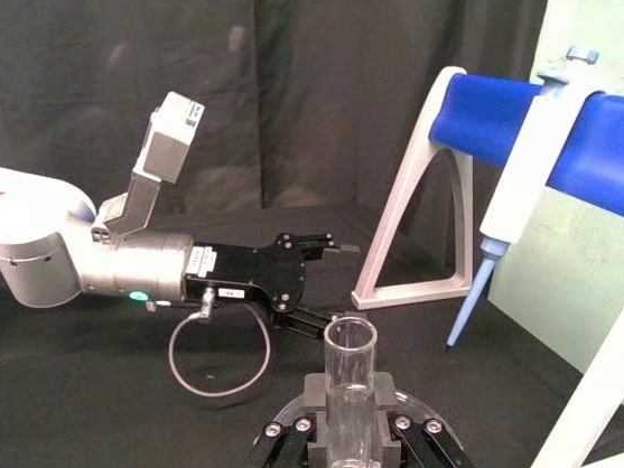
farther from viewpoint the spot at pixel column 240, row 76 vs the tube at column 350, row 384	The spot at pixel column 240, row 76.
